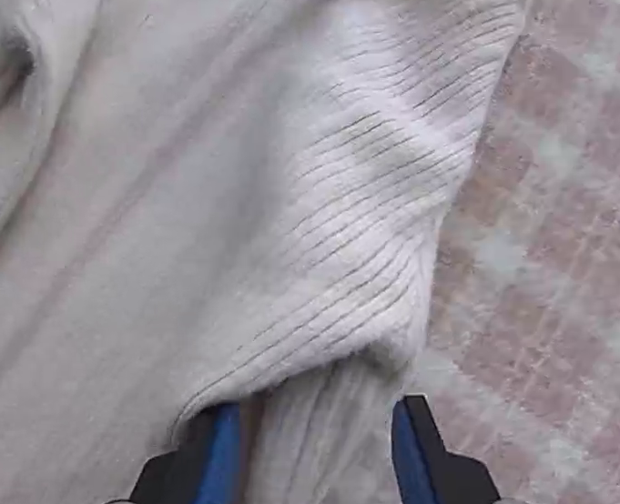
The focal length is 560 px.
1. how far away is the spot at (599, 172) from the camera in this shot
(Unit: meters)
0.175 m.
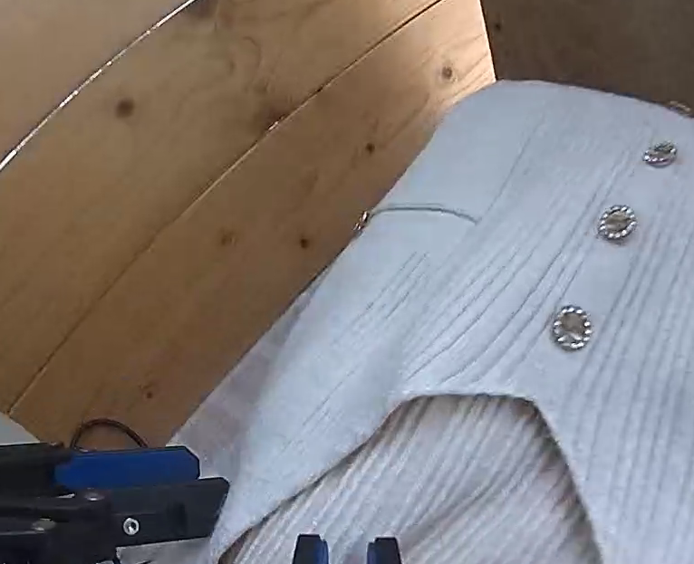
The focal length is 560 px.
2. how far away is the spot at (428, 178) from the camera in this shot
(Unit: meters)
0.198 m.
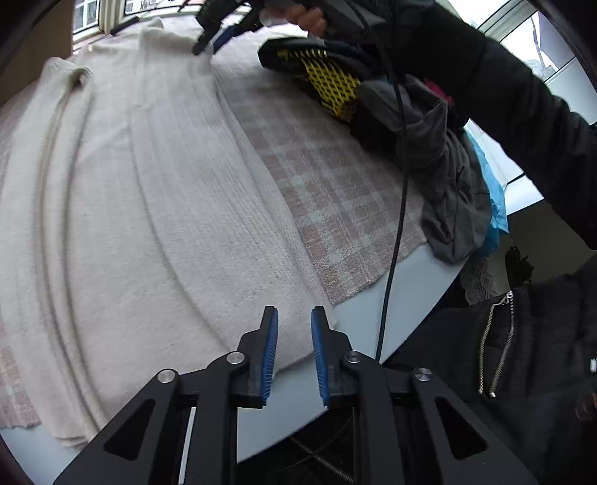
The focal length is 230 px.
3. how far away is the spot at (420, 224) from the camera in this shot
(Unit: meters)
0.248 m.
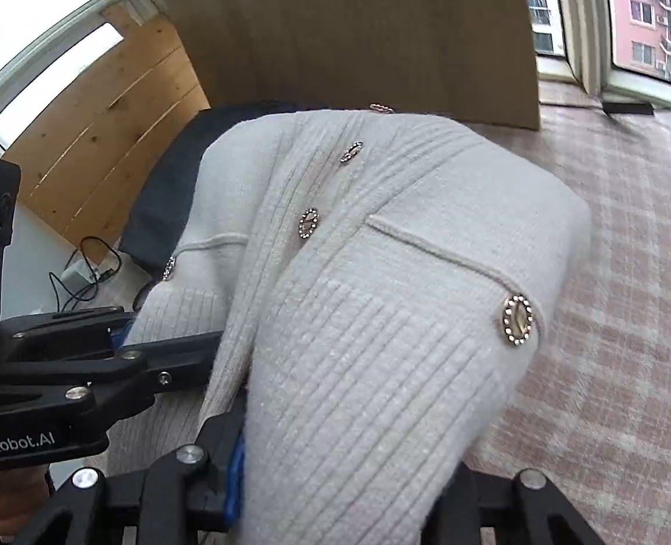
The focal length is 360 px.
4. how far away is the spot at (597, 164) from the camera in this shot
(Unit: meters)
0.266 m.
